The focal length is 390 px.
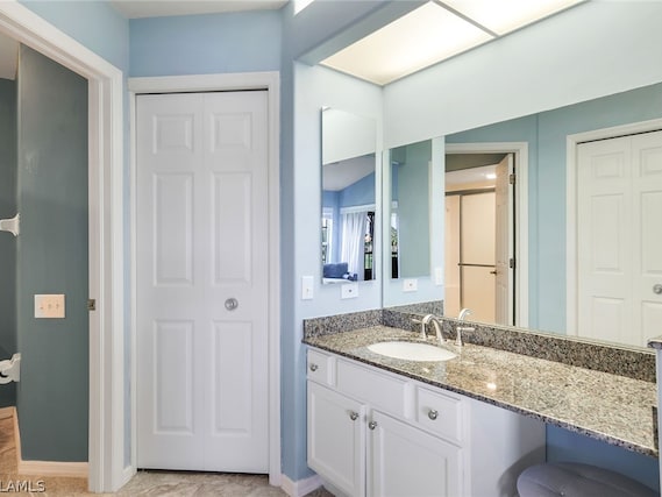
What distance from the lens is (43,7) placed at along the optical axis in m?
1.66

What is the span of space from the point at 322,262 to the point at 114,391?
128 centimetres

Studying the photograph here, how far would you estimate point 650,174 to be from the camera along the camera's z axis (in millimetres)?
1345

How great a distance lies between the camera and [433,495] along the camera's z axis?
1.39m

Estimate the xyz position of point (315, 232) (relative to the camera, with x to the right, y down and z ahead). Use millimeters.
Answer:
(-79, -86, 2095)

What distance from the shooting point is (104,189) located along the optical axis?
2.06m

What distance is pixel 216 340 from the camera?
2.20 m

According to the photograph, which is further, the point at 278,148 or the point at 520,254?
the point at 278,148

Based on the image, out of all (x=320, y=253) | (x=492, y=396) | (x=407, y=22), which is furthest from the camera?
(x=320, y=253)

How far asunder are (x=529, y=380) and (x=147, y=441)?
6.67ft

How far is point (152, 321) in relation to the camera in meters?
2.22

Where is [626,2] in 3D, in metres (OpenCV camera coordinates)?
(1.07, -0.89, 1.42)

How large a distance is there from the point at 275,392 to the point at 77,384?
43.8 inches

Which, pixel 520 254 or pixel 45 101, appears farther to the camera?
pixel 45 101

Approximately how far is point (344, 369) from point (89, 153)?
5.65 feet

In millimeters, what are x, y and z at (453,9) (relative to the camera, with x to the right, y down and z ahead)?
(510, -994, 1639)

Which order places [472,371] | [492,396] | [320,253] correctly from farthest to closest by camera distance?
1. [320,253]
2. [472,371]
3. [492,396]

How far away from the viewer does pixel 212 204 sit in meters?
2.19

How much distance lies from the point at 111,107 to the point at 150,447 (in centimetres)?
187

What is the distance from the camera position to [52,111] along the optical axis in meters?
2.22

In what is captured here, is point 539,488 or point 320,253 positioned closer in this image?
point 539,488

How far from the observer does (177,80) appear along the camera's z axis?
216cm

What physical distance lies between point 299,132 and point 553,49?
1.18 meters
